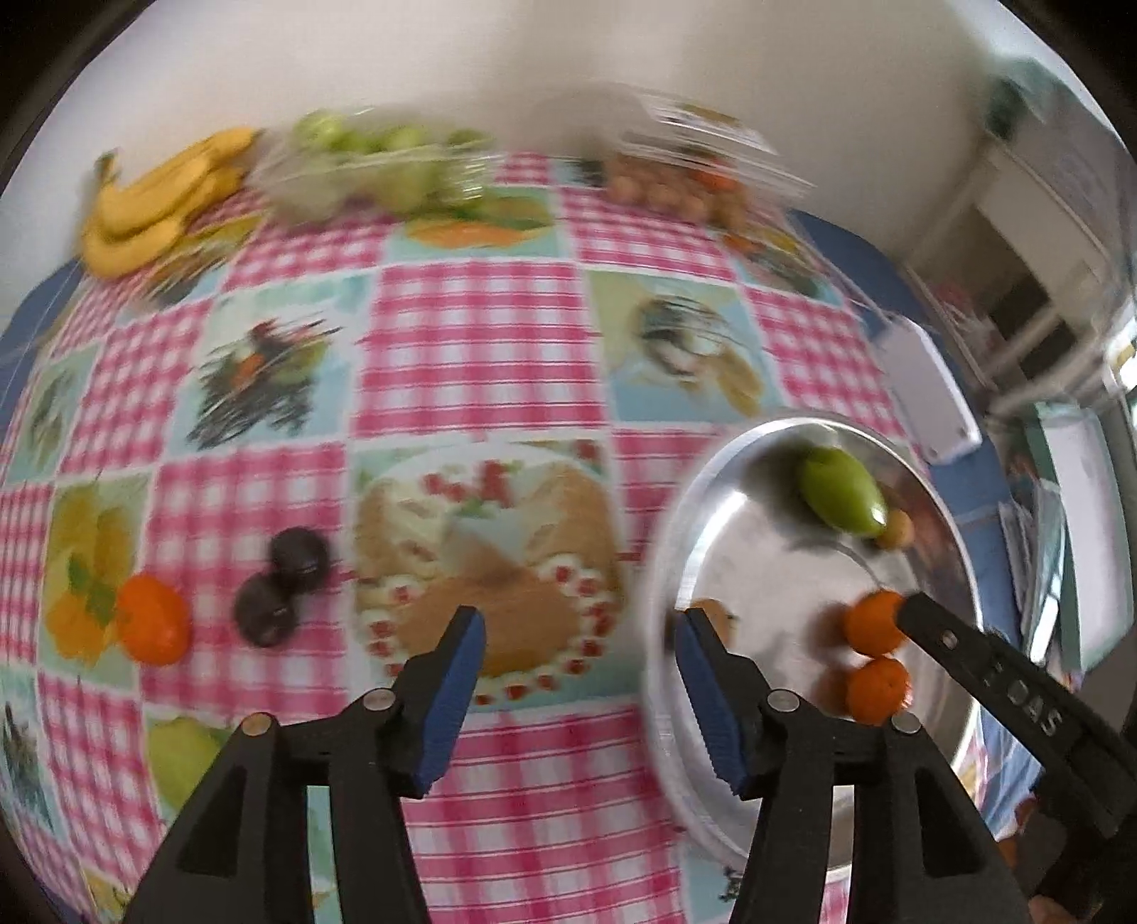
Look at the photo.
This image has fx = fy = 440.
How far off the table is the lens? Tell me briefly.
It's 17.1 centimeters up.

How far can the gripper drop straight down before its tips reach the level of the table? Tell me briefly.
The tips are 4.0 centimeters up.

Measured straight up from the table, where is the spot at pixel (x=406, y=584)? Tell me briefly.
Its height is 0.0 centimeters.

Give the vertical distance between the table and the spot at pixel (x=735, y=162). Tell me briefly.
Its height is 7.2 centimeters.

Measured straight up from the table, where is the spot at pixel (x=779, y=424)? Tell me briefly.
It's 3.2 centimeters up.

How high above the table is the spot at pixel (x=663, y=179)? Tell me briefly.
Its height is 1.9 centimeters.

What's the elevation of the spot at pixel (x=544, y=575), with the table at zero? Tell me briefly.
Its height is 0.0 centimeters.

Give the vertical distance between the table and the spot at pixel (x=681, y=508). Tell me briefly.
Its height is 3.2 centimeters.

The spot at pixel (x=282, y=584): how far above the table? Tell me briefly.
It's 1.7 centimeters up.

